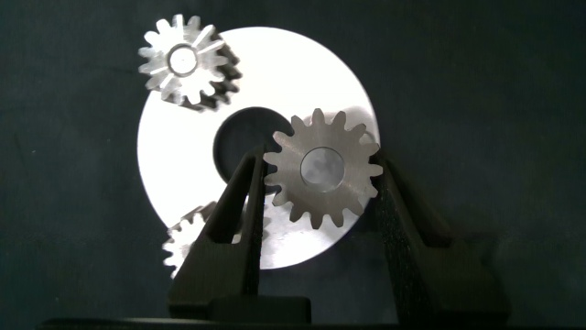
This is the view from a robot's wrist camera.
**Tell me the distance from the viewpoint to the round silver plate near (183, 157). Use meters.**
0.168

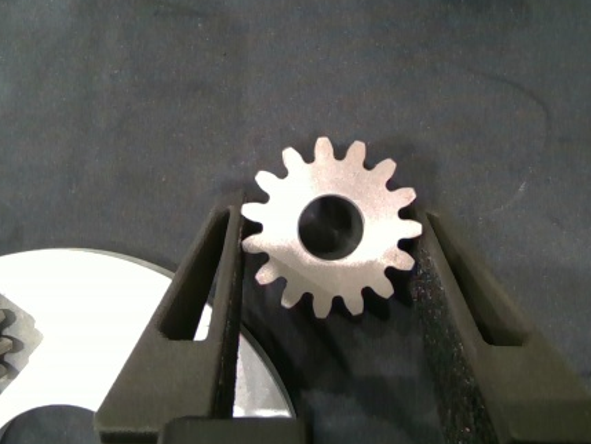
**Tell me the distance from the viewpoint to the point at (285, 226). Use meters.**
0.111

